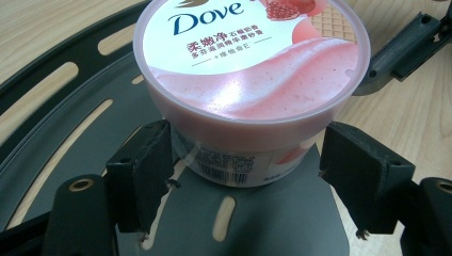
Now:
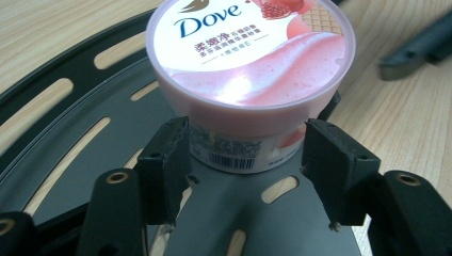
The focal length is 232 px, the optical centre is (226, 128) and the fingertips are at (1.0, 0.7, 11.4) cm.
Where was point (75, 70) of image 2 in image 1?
[79, 55]
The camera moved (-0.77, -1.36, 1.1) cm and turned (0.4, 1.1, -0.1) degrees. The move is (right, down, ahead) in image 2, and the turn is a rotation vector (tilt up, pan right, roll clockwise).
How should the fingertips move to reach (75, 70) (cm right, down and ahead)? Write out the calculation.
Match in image 1: (79, 55)
Lens distortion: small
Corrected for the turn = (79, 55) rotated by (-0.4, -1.1, 0.1) degrees = (73, 56)
Shift in y = 56 − 70 = -14 px
Pixels from centre = 56 − 128 = -72 px
Depth = (focal length × move down − pixels from centre × move ahead) / shift = (232 × (-1.36) − (-72) × 1.1) / (-14) = (-315.52 − (-79.2)) / (-14) = -236.32 / (-14) = 16.9 cm
Right of the camera = (x − centre x) × depth / focal length = (75 − 226) × 16.9 / 232 = -11.0 cm
Down from the camera = (y − centre y) × depth / focal length = (70 − 128) × 16.9 / 232 = -4.2 cm
From the fingertips = (right, down, depth) − fingertips = (-11.0, -4.2, 16.9) − (1.0, 0.7, 11.4) = (-12.0, -4.9, 5.5) cm
Between the fingers? no
